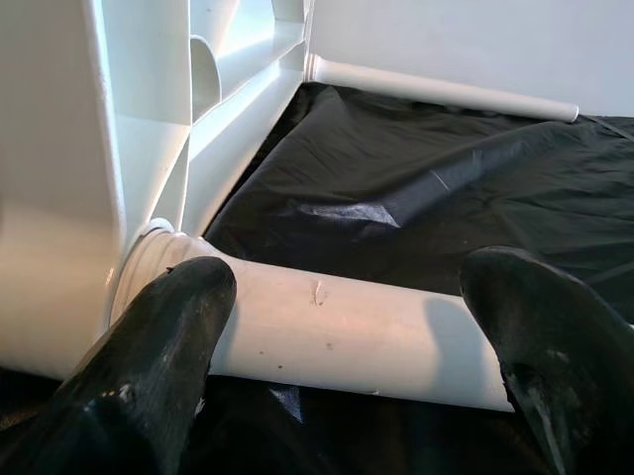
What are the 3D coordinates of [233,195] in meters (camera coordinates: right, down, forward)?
(-0.048, -0.020, 0.228)

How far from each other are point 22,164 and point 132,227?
0.030m

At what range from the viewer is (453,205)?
0.896 ft

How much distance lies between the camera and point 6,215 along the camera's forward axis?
107mm

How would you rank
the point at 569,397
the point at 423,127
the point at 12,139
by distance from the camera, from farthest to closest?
the point at 423,127
the point at 12,139
the point at 569,397

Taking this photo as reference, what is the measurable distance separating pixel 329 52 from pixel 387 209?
0.393 m

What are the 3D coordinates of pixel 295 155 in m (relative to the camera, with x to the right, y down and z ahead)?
(-0.016, -0.053, 0.282)

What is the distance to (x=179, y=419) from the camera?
69 millimetres

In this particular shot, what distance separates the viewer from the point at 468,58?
558 mm

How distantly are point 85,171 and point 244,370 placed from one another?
7.1 cm

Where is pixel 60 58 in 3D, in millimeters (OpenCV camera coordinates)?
(-56, -38, 87)

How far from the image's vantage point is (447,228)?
24.3cm

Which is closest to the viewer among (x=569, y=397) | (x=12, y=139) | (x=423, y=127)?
(x=569, y=397)

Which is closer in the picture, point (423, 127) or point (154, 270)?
point (154, 270)

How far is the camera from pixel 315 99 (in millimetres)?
463

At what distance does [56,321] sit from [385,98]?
472 millimetres

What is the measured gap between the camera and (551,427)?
6.7 centimetres

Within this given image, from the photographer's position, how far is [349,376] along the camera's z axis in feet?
0.392

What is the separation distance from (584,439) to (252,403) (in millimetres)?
87

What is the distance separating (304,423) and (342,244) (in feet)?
0.339

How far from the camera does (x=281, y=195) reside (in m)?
0.234

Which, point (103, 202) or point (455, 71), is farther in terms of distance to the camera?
point (455, 71)

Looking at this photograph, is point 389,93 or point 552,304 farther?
point 389,93
